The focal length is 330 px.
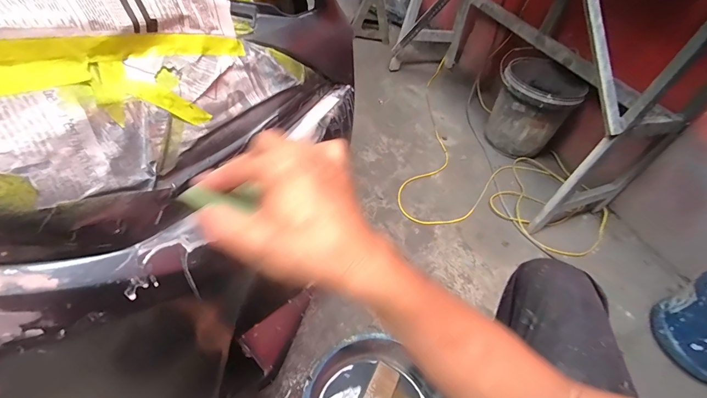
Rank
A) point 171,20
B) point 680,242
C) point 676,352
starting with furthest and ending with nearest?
point 680,242 > point 676,352 > point 171,20

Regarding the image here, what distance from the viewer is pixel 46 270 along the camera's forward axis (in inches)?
8.92

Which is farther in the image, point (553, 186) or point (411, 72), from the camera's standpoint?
point (411, 72)

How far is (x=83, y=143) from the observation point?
0.763 ft

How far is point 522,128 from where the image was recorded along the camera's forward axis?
1371mm

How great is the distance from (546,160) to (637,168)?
1.152ft

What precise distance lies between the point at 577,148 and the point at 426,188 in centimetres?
64.6

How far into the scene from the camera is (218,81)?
32.9 cm

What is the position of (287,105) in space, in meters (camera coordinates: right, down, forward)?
(-0.084, -0.119, 0.424)

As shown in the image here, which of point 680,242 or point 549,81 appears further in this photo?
point 549,81

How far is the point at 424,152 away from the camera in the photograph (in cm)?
144.3

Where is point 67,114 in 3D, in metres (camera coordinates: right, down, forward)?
(-0.194, -0.057, 0.227)

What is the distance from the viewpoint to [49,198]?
0.214m

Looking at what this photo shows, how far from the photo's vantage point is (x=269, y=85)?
390 millimetres

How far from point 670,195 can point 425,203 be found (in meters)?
0.775

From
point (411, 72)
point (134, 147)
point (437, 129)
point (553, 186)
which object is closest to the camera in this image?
point (134, 147)

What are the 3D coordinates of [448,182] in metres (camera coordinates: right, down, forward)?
(0.376, -0.066, 1.322)

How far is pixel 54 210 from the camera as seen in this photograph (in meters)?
0.217

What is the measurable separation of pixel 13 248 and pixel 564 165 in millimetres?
1669

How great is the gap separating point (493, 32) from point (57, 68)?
180.9 cm

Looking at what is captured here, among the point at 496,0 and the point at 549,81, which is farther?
the point at 496,0

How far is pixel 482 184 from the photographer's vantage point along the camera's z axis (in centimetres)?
133.8

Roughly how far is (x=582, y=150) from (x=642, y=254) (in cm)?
43.4
